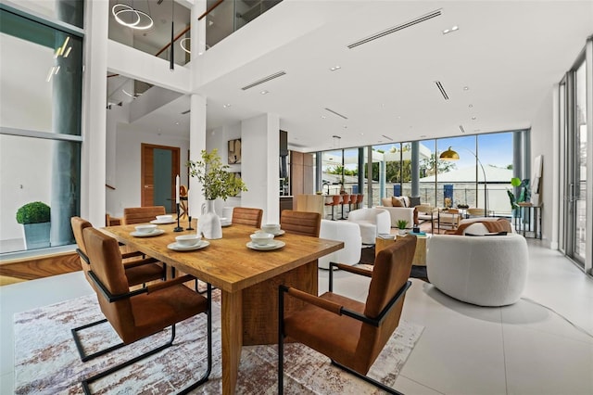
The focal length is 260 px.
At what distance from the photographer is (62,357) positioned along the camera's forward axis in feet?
5.88

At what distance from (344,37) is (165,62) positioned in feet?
11.1

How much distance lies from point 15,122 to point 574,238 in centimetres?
803

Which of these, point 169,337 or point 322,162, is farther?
point 322,162

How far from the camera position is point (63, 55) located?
3.56m

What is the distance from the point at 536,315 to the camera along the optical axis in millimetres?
2348

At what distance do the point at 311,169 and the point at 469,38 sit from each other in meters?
8.72

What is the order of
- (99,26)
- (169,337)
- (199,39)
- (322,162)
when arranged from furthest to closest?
(322,162) > (199,39) > (99,26) > (169,337)

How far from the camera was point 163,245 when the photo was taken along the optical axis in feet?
5.88

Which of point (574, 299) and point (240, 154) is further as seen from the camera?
point (240, 154)

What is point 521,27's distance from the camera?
295 cm

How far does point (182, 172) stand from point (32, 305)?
6613mm

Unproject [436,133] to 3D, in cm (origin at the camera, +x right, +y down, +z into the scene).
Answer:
(441, -202, 824)

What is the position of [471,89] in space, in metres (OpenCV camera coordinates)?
(3.15, -1.95, 4.73)

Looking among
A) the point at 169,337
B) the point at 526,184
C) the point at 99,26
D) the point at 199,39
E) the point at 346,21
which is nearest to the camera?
the point at 169,337

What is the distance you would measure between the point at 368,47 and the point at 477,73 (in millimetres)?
2025

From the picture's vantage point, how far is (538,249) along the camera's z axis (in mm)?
4805

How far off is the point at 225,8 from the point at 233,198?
14.5ft

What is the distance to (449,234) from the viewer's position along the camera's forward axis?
10.1ft

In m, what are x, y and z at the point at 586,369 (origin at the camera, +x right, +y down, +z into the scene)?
(1.81, 1.08, 1.64)

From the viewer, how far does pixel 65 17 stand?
3.53 meters

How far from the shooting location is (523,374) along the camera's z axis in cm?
162

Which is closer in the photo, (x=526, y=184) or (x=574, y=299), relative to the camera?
(x=574, y=299)
